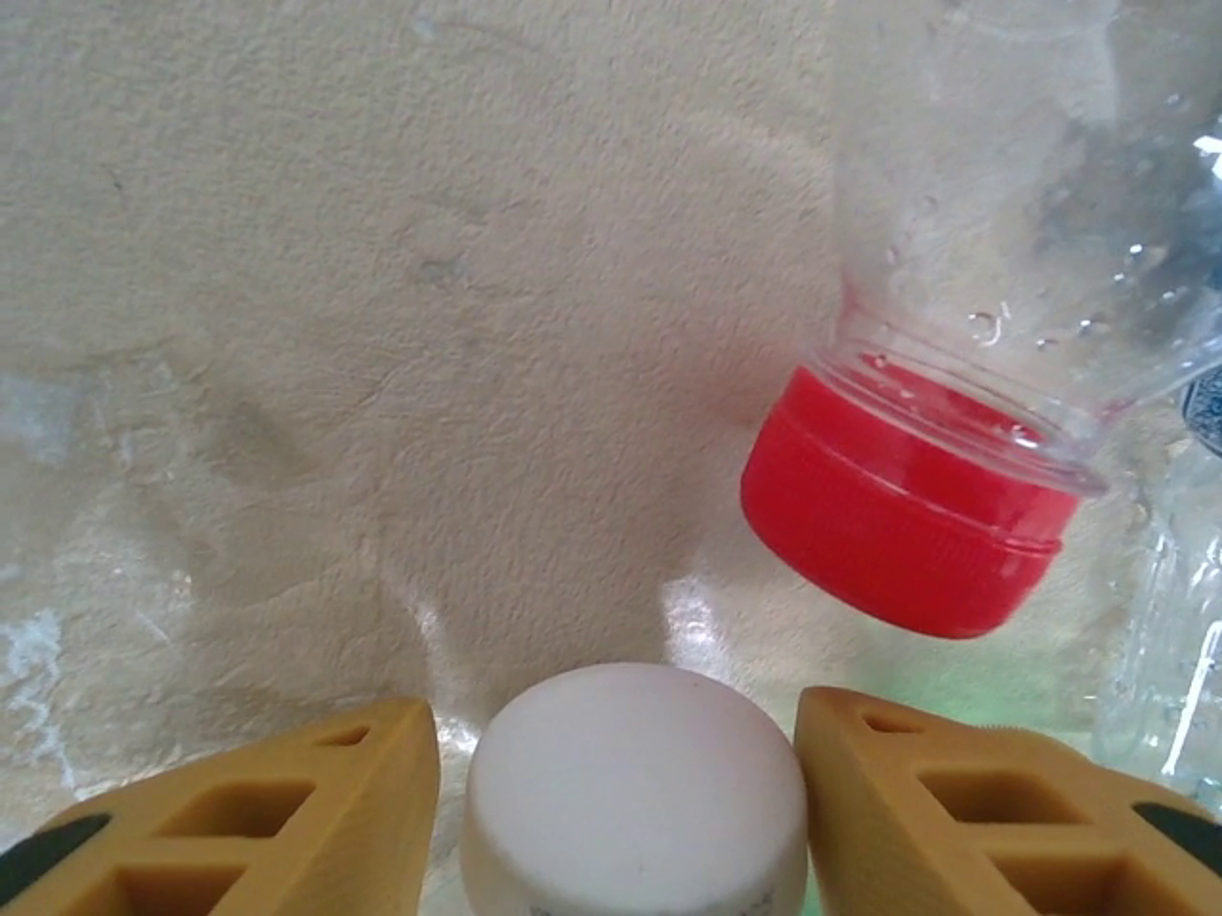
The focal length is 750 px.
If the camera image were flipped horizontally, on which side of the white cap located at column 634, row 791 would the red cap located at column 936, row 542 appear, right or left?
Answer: left
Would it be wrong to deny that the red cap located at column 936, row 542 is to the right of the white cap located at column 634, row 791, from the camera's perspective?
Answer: yes
